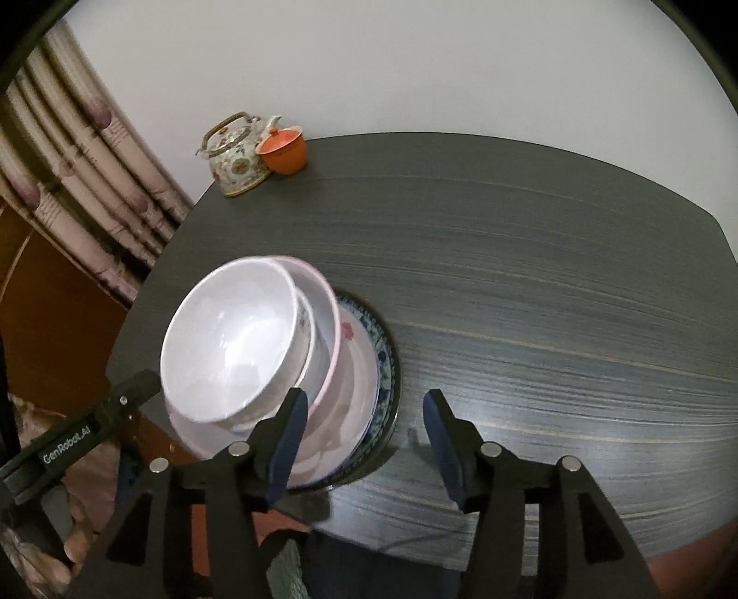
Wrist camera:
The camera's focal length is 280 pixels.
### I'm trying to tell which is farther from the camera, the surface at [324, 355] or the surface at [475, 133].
Between the surface at [324, 355] and the surface at [475, 133], the greater distance from the camera belongs to the surface at [475, 133].

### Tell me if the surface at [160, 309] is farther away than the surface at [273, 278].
Yes

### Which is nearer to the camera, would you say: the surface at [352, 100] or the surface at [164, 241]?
Comparing the surface at [352, 100] with the surface at [164, 241], the nearer to the camera is the surface at [352, 100].

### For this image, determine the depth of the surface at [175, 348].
Looking through the camera, the surface at [175, 348] is about 6.9 in away.

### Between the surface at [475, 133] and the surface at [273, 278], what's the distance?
The distance of the surface at [475, 133] from the surface at [273, 278] is about 17.8 in.

